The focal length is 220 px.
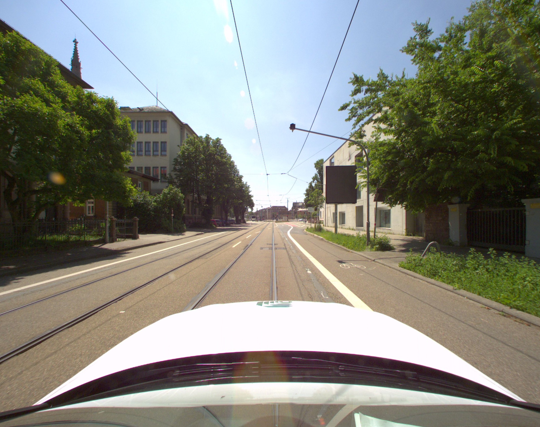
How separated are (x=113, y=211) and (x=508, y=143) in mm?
30217

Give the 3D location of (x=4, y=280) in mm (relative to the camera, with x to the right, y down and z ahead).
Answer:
(-7691, 1921, 6327)

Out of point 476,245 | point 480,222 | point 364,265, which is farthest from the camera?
point 480,222

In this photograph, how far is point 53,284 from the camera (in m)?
5.48

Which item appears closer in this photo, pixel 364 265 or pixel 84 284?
pixel 84 284

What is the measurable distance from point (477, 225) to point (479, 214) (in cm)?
84

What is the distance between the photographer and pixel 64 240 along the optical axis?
1275 centimetres

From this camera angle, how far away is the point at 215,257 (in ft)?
29.2

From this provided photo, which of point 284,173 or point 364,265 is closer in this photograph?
point 364,265

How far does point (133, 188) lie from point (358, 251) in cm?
1313

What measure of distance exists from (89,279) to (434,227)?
1525 centimetres

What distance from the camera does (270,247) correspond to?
12.0 metres

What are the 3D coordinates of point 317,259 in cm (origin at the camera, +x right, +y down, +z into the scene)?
(184, 176, 841)

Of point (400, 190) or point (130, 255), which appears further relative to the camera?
point (400, 190)

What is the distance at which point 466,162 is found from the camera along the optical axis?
24.3 feet

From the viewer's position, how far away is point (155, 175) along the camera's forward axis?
37.6m

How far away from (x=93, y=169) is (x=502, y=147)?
1785 cm

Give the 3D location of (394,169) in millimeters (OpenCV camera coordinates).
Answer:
(6090, -2101, 10634)

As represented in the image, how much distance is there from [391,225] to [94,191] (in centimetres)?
2169

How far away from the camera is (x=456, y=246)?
10.5 metres

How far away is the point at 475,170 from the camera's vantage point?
8.65 metres

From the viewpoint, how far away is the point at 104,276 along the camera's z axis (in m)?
5.99

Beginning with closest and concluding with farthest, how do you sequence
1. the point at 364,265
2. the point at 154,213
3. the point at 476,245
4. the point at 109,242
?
the point at 364,265, the point at 476,245, the point at 109,242, the point at 154,213
